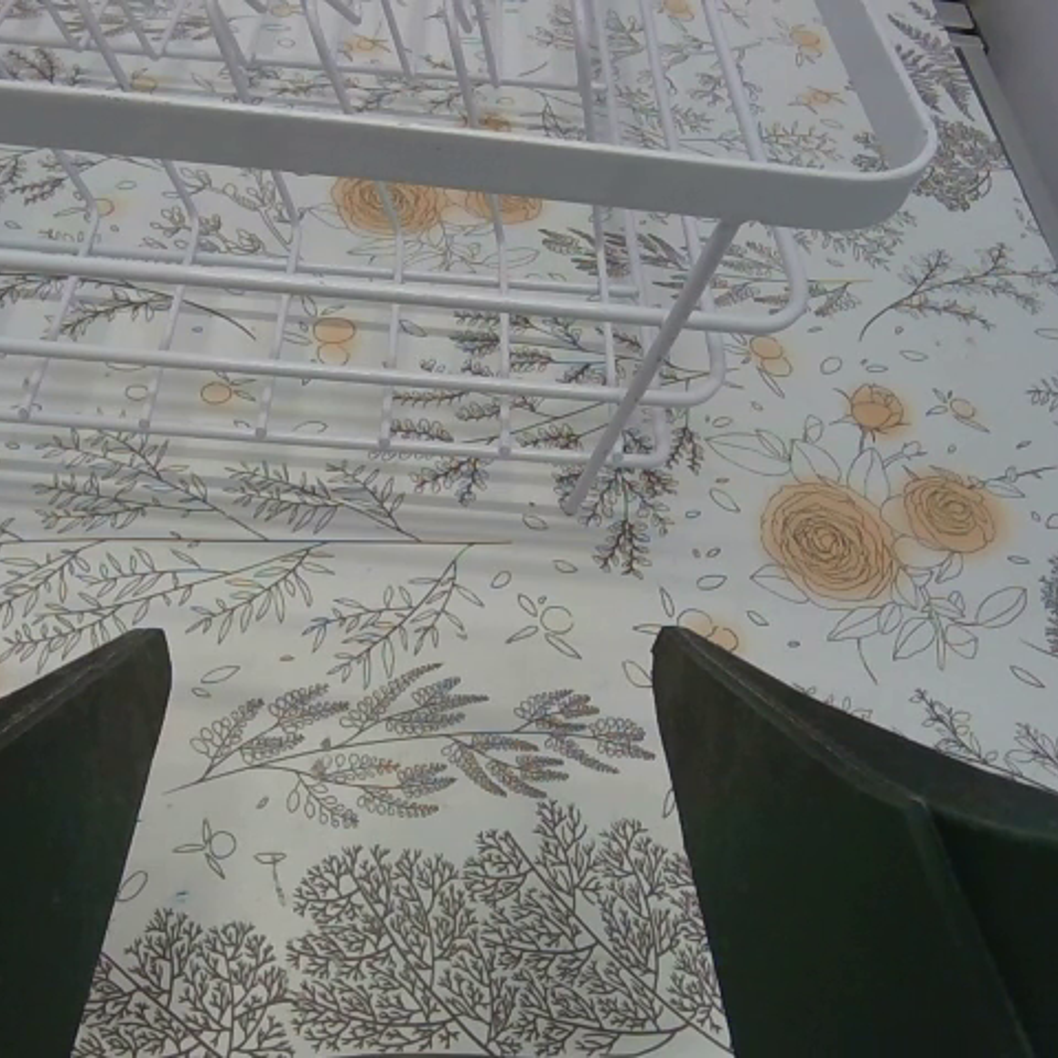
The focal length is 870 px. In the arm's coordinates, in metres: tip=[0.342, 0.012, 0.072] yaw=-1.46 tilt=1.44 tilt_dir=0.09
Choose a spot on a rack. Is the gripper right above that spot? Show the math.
Rack: at (510, 104)
Going straight down, the gripper lands at: (387, 762)
Gap right in the image ≈ 0.043 m
Gap up in the image ≈ 0.257 m
Image right, in the arm's axes = (cos(yaw), sin(yaw)) = (cos(-1.46), sin(-1.46)) = (0.111, -0.994)
Image up, in the arm's axes = (-sin(yaw), cos(yaw)) = (0.994, 0.111)
Move = gap right × image right + gap up × image up = 0.043 × (0.111, -0.994) + 0.257 × (0.994, 0.111) = (0.260, -0.014) m
Goal = tip + move = (0.342, 0.012) + (0.260, -0.014) = (0.602, -0.002) m
Distance to move = √(0.260² + (-0.014)²) = 0.260 m
Lined up (within 0.02 m)? 0.260 ≥ 0.02, so no
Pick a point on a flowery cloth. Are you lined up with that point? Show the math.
Flowery cloth: at (406, 836)
Going straight down, the gripper lands at: (387, 762)
Gap right in the image ≈ 0.005 m
Gap up in the image ≈ -0.017 m
Image right, in the arm's axes = (cos(yaw), sin(yaw)) = (cos(-1.46), sin(-1.46)) = (0.111, -0.994)
Image up, in the arm's axes = (-sin(yaw), cos(yaw)) = (0.994, 0.111)
Move = gap right × image right + gap up × image up = 0.005 × (0.111, -0.994) + (-0.017) × (0.994, 0.111) = (-0.016, -0.007) m
Goal = tip + move = (0.342, 0.012) + (-0.016, -0.007) = (0.326, 0.005) m
Distance to move = √((-0.016)² + (-0.007)²) = 0.017 m
Lined up (within 0.02 m)? 0.017 < 0.02, so yes
